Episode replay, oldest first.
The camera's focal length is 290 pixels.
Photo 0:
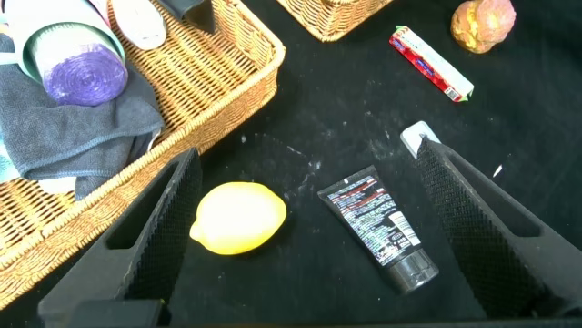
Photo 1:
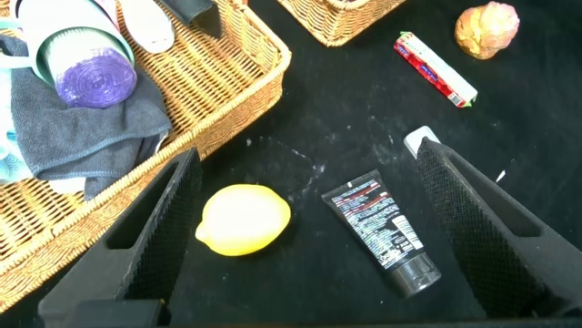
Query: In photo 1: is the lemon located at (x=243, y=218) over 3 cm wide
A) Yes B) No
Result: A) Yes
